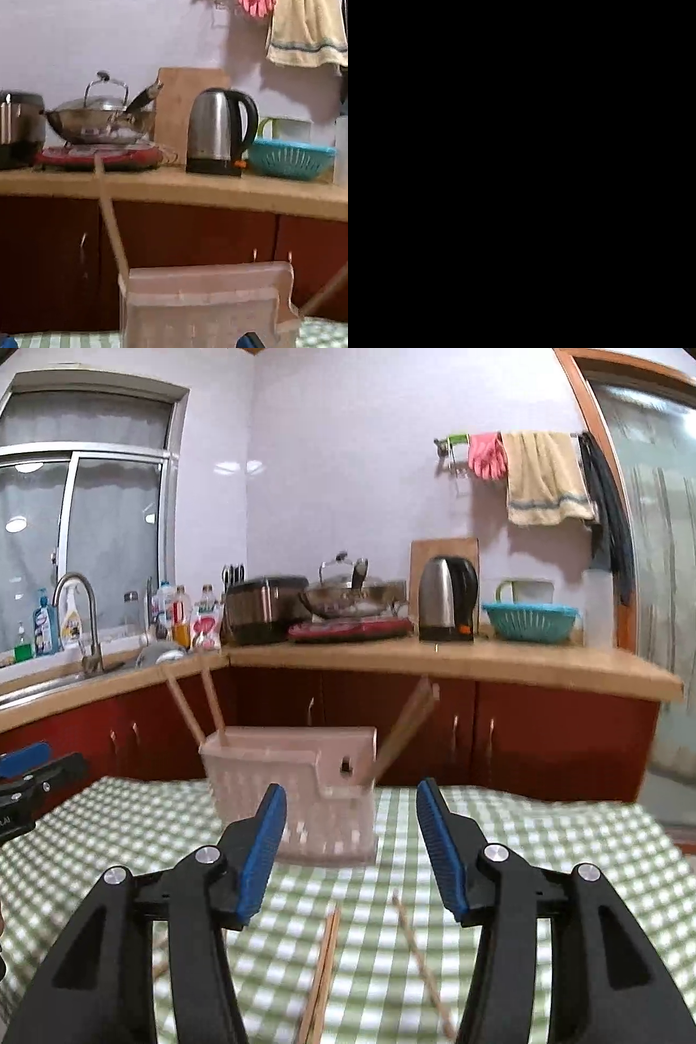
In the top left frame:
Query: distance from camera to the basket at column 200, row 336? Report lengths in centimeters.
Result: That's 27.6 centimeters.
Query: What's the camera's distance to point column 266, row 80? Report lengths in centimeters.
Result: Estimated at 120.8 centimeters.
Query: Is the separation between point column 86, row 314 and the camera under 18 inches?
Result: no
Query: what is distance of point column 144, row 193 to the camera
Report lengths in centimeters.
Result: It's 69.7 centimeters away.
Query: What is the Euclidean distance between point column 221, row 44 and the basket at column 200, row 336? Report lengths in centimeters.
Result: My estimate is 113.5 centimeters.
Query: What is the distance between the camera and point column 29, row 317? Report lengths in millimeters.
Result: Maybe 769 millimeters.
